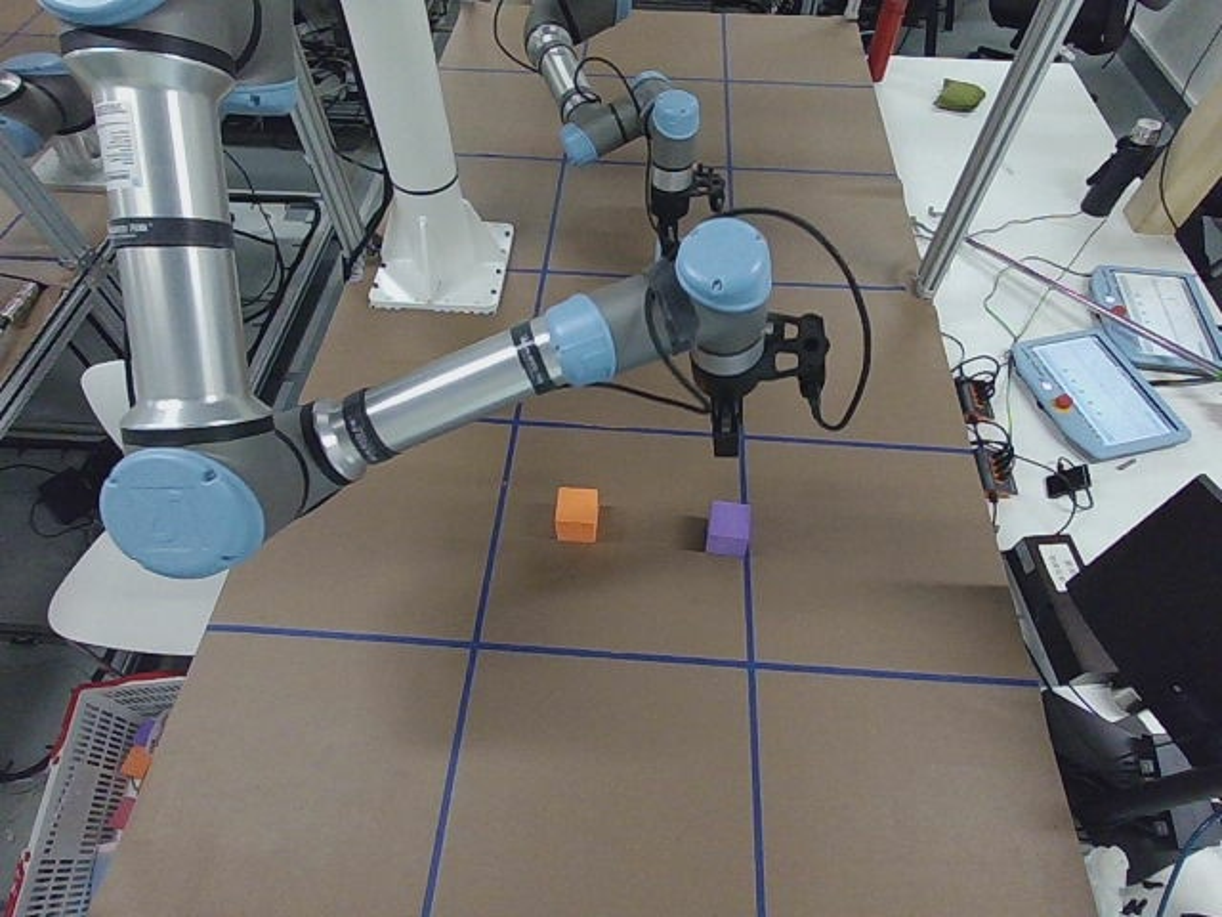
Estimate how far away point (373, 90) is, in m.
1.130
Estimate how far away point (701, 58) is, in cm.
200.2
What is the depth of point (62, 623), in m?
1.447
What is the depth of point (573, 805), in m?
0.903
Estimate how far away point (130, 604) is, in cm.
145.9
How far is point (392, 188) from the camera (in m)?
1.316
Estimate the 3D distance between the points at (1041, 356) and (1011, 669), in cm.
74.5
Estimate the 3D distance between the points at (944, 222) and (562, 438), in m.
0.821
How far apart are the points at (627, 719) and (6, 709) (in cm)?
162.7
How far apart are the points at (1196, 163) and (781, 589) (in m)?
1.430
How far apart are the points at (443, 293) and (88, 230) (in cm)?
87.5
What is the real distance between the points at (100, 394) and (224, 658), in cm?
77.5
